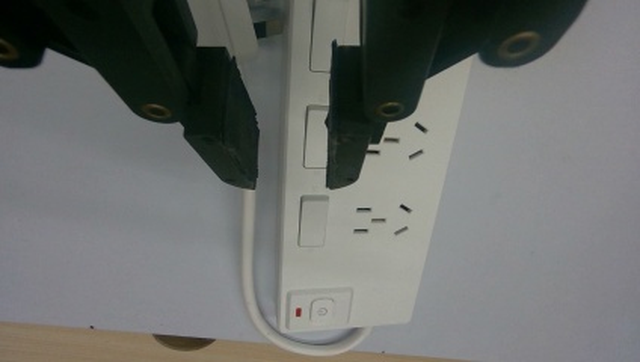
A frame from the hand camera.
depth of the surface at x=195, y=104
7.5 cm

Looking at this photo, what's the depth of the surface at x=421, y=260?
19.2 cm

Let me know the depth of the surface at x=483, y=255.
23.2 cm

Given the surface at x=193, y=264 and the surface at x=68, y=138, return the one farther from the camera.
the surface at x=193, y=264

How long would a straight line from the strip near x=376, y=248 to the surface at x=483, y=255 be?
9.9 cm

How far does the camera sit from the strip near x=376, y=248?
18.2 cm

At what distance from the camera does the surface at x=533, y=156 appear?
20.7 cm

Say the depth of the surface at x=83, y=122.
15.2 cm

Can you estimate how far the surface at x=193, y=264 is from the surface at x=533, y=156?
21.9 cm

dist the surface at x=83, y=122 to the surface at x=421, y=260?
18.9 cm

